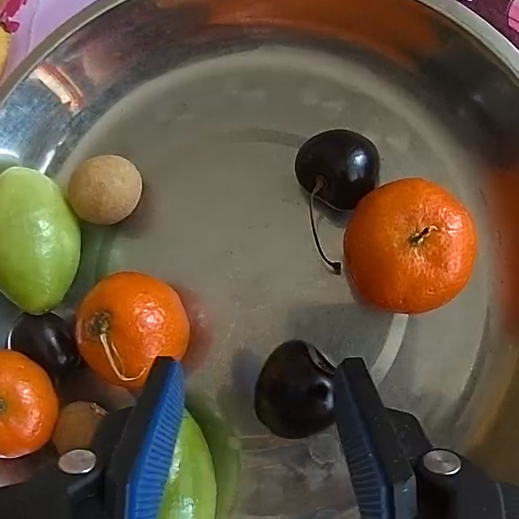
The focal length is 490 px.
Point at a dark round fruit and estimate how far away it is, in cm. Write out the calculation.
Location: (295, 382)
Opposite edges: (294, 340), (294, 438)
Apparent size = 438 − 340 = 98 px
Real size ≈ 3.0 cm
Depth = focal length × real size / apparent size = 490 × 3.0 / 98 = 15.0 cm
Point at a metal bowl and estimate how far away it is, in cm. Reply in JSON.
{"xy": [203, 70], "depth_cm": 18.4}
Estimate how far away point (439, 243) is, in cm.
12.5
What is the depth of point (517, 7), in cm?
16.3
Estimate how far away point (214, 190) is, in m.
0.18
